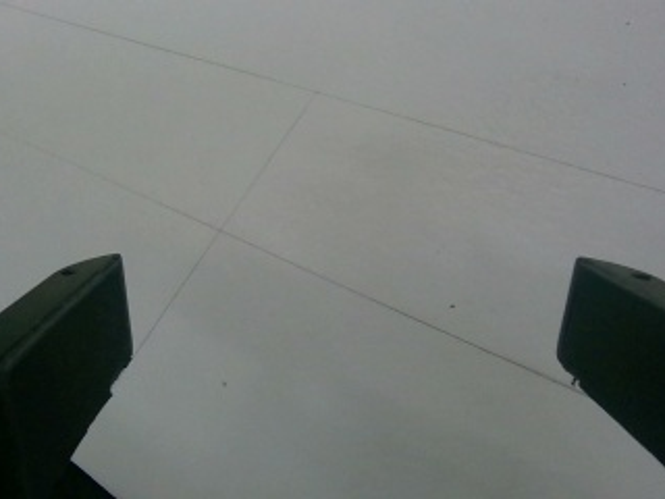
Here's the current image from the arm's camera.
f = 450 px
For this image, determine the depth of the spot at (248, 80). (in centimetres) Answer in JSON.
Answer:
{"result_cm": 24.9}
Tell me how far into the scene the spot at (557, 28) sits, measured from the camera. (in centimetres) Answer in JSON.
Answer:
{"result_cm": 24.2}
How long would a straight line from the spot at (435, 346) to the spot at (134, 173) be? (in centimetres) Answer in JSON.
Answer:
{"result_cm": 17.0}
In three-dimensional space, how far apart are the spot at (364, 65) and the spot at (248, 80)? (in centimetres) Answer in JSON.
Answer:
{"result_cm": 6.5}
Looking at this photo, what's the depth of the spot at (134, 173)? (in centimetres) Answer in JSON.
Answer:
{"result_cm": 22.8}
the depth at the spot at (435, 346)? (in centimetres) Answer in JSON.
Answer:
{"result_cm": 17.4}
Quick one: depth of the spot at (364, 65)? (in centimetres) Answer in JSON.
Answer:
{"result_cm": 24.5}
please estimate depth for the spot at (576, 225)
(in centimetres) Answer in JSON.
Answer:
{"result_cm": 19.0}
